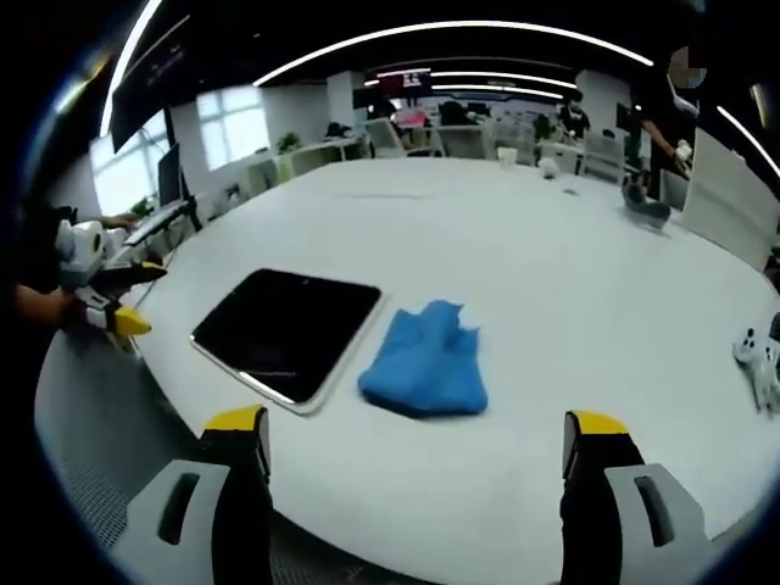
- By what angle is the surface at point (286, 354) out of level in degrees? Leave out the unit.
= 0
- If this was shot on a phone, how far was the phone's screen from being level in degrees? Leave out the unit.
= 52
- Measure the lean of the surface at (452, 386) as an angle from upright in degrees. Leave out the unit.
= 79
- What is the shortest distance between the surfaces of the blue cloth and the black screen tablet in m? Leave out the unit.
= 0.033
